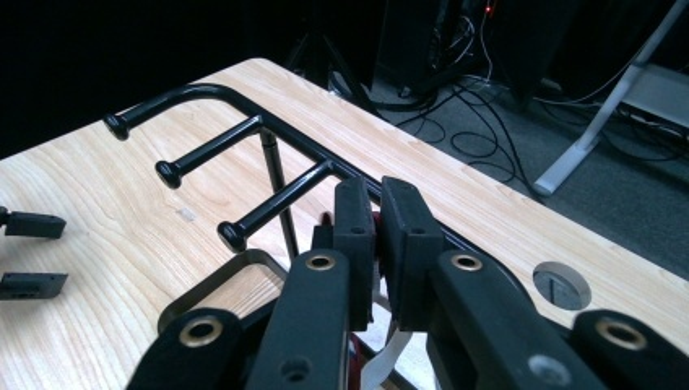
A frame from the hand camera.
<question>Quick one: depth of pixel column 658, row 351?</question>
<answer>2.0 inches, roughly.</answer>
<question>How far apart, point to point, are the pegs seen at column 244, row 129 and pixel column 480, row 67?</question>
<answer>Straight line: 74.5 inches.</answer>
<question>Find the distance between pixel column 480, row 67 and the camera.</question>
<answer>The depth is 70.4 inches.</answer>
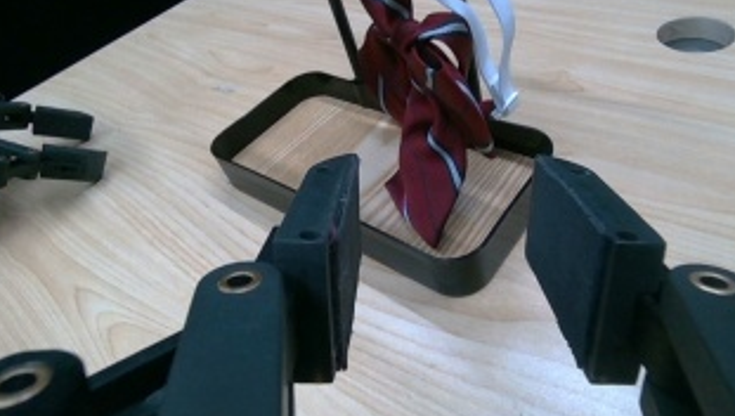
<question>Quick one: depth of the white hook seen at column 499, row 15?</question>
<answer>7.9 inches, roughly.</answer>
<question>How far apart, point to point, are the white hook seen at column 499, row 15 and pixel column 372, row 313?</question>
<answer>Straight line: 5.8 inches.</answer>
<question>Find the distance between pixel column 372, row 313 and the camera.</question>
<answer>The depth is 9.9 inches.</answer>
